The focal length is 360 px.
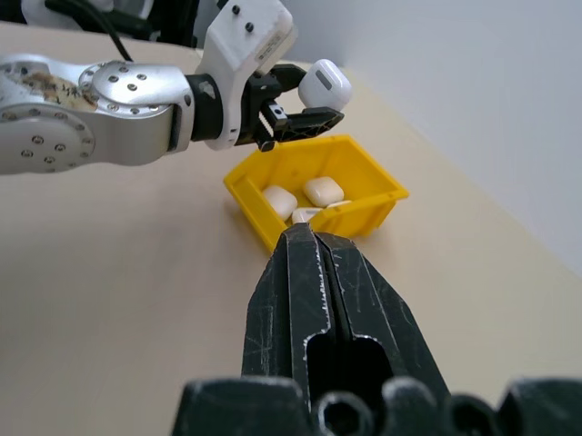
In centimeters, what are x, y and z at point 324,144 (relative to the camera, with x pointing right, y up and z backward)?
(4.8, 9.3, -44.9)

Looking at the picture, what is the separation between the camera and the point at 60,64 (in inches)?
8.70

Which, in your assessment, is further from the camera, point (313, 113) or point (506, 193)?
point (506, 193)

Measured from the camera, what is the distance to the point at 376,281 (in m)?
0.069

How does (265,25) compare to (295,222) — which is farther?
(295,222)

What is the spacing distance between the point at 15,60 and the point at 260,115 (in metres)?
0.177

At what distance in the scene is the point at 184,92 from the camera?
0.247 metres

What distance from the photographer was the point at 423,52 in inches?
27.90

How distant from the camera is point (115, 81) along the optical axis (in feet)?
0.752

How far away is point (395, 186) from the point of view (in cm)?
43.4

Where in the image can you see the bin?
(376,194)

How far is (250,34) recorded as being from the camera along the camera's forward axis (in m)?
0.240

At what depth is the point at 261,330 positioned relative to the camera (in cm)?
6.1

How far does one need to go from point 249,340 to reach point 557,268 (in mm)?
678

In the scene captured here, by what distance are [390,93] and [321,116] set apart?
0.518 meters

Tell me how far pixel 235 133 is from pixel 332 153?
21.0cm

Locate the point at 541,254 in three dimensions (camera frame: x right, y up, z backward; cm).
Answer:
(41.8, -5.6, -58.6)
